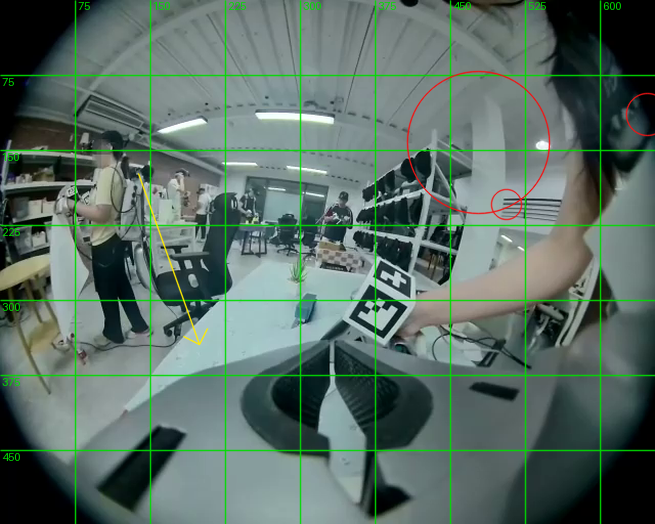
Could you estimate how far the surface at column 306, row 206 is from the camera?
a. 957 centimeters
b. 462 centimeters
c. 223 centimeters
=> b
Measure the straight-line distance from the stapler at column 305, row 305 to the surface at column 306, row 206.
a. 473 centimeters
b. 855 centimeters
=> a
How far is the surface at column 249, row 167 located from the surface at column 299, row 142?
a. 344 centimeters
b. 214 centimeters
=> b
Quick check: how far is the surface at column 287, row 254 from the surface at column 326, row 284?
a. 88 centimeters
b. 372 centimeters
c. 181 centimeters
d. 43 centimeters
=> b
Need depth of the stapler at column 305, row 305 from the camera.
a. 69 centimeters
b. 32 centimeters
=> b
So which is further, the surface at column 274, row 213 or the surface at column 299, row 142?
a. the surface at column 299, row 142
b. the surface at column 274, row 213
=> b
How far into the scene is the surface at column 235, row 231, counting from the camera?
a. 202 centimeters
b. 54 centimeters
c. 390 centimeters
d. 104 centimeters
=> d
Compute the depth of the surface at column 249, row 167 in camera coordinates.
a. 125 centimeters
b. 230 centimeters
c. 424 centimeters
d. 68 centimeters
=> c
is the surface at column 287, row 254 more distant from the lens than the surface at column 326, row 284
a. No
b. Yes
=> b
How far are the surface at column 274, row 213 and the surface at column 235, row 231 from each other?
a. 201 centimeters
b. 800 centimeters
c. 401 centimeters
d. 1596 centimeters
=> c
